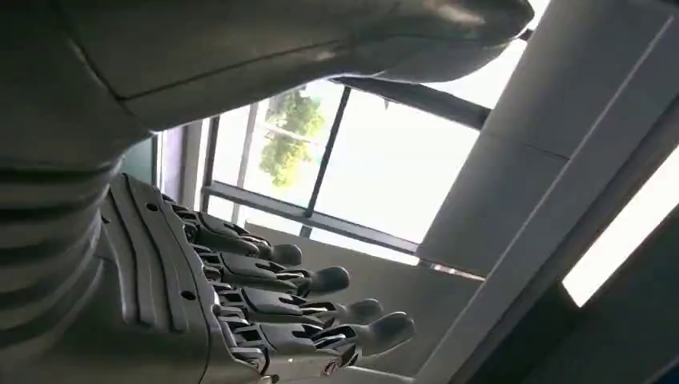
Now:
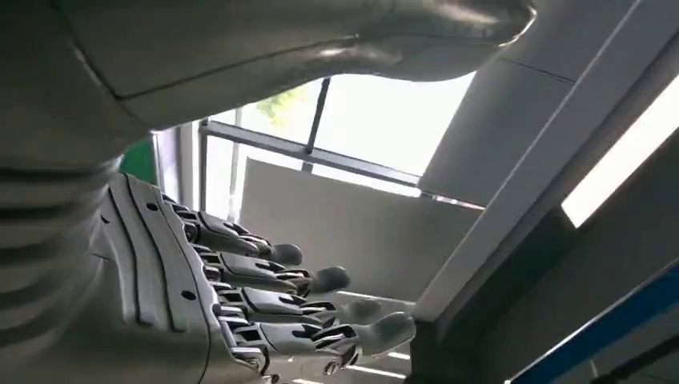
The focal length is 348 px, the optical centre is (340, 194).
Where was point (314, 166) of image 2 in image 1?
[312, 229]
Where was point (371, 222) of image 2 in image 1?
[369, 288]
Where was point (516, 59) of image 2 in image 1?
[510, 137]
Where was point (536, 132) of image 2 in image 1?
[533, 205]
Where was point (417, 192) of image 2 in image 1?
[415, 260]
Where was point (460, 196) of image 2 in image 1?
[460, 264]
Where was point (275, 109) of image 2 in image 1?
[279, 168]
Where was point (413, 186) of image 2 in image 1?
[411, 253]
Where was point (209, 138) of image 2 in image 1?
[211, 197]
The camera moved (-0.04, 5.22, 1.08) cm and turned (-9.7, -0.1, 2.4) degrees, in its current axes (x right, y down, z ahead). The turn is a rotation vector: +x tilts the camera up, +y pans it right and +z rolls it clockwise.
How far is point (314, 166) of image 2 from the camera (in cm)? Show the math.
Match in image 1: (312, 229)
Lens distortion: small
Without the rotation = (312, 229) rotated by (9.7, 0.1, -2.4) degrees = (313, 171)
Disparity in y = 171 - 166 = 5 px, too small to triangulate
Depth: about 312.6 cm
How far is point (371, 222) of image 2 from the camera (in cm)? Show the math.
Match in image 1: (369, 288)
Lens distortion: small
Without the rotation = (369, 288) rotated by (9.7, 0.1, -2.4) degrees = (371, 226)
Disparity in y = 226 - 222 = 4 px, too small to triangulate
Depth: about 336.7 cm
